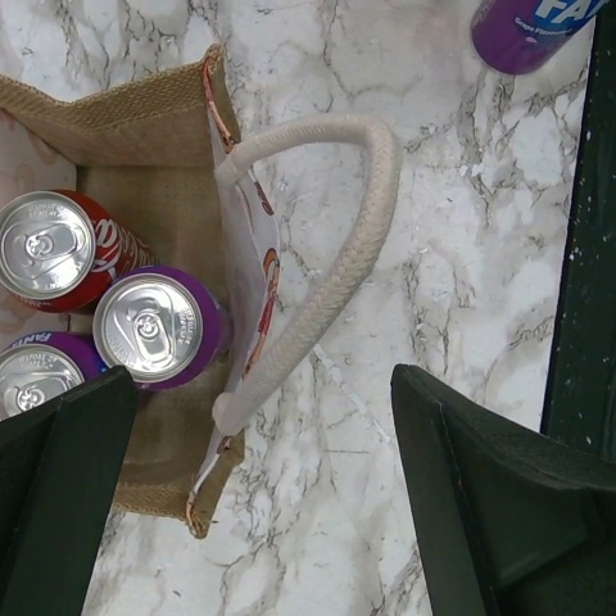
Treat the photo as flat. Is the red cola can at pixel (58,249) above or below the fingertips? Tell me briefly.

The red cola can at pixel (58,249) appears above the fingertips in the photo.

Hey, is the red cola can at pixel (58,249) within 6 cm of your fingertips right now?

Nope

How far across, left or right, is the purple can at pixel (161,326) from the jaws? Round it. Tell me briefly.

5 cm left, roughly.

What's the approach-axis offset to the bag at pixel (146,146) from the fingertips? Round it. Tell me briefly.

Approx. 17 cm.

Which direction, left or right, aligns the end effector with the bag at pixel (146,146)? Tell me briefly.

Left, no doubt.

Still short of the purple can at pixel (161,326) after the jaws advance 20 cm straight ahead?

Nope

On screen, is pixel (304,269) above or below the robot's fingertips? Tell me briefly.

Pixel (304,269) appears above the robot's fingertips in the camera image.

